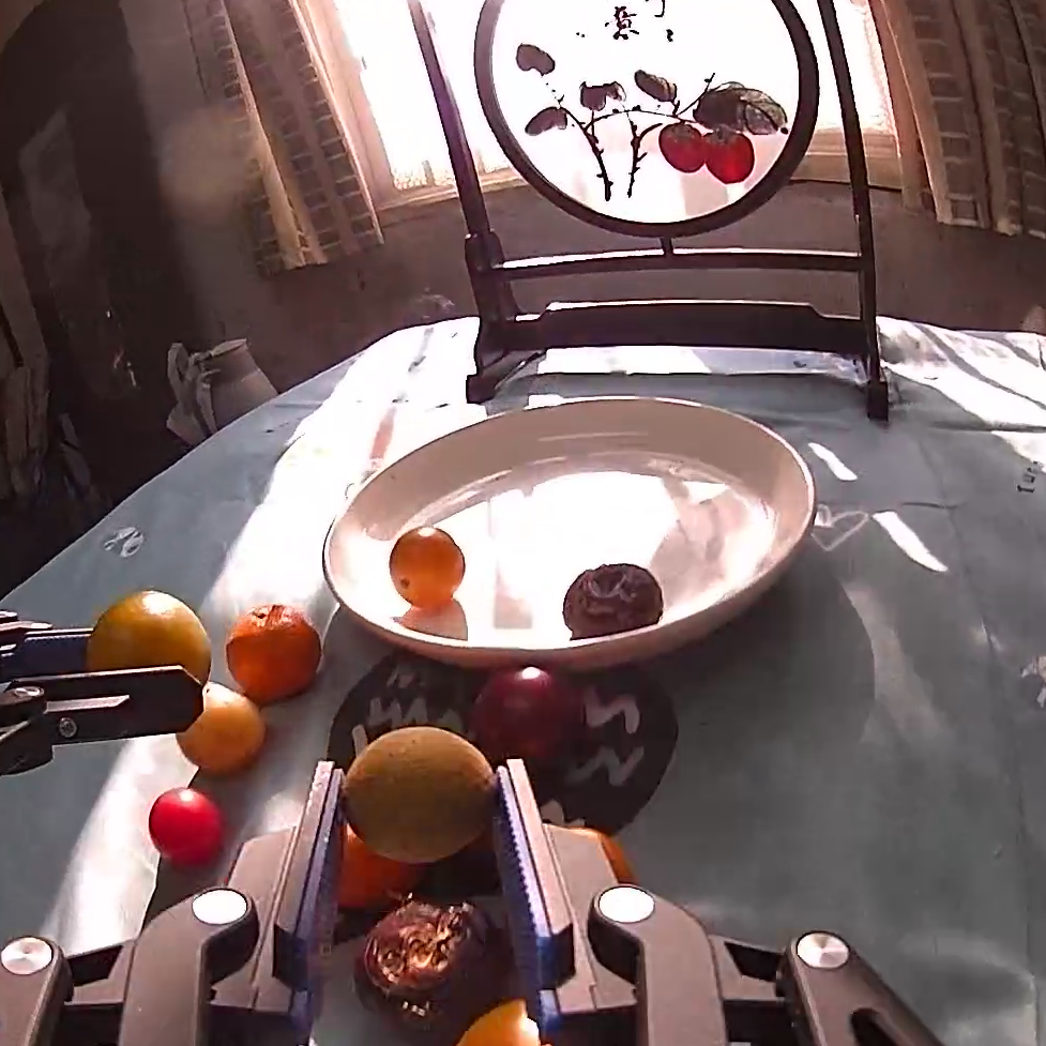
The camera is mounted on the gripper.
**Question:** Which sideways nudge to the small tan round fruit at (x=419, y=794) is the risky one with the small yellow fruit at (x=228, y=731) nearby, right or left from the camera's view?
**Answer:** Left

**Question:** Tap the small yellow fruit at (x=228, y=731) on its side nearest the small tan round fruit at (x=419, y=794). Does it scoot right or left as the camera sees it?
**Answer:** Left

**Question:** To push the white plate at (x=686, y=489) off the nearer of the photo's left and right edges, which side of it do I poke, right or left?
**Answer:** Left

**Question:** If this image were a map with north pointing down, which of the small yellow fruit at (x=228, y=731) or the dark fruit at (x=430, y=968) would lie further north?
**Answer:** The dark fruit

